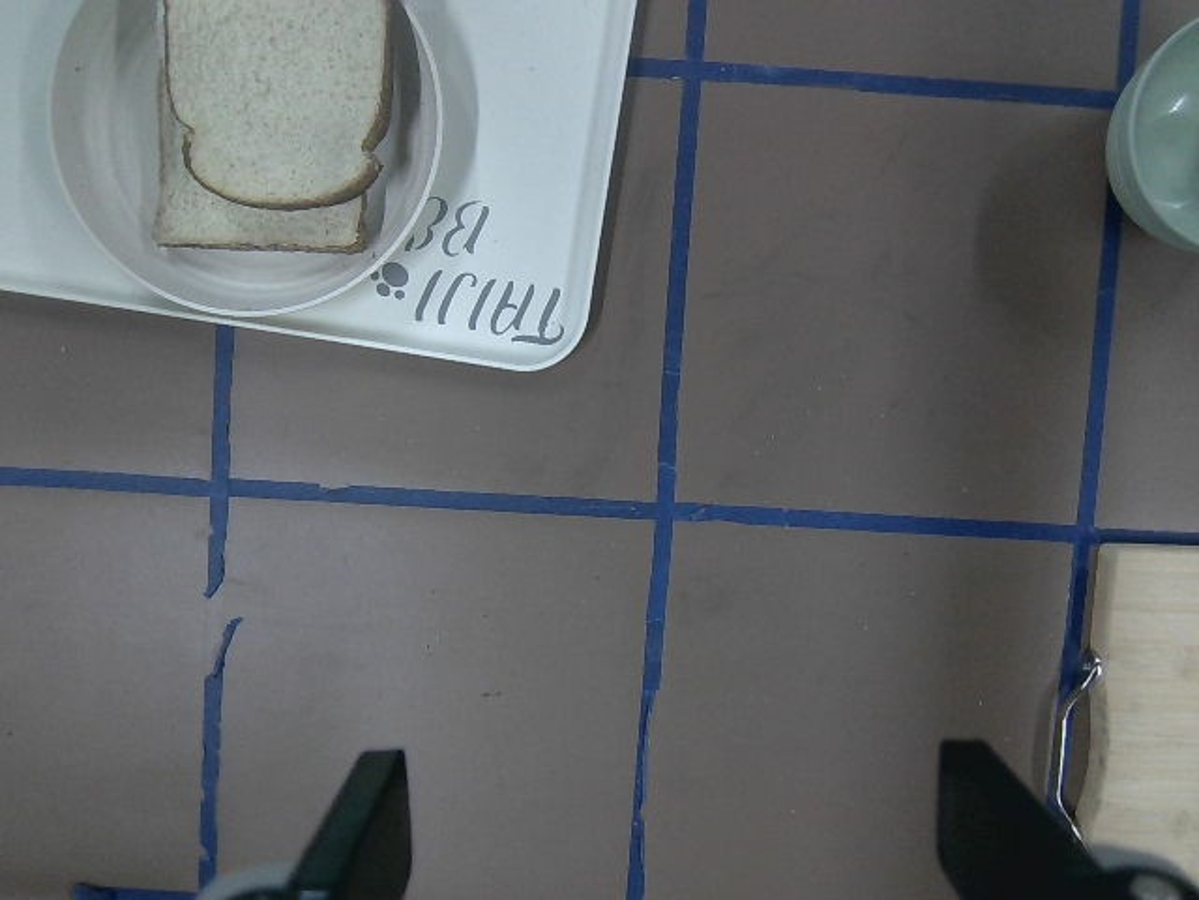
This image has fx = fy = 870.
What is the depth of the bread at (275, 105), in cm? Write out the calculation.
Actual size ≈ 10.2 cm
Opposite edges: (173, 105), (390, 105)
Size in pixels = 390 − 173 = 217 px
Depth = focal length × actual size ÷ size in pixels = 870 × 10.2 ÷ 217 = 40.9 cm
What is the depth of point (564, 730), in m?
0.492
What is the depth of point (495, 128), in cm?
46.6
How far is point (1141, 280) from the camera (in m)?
0.478
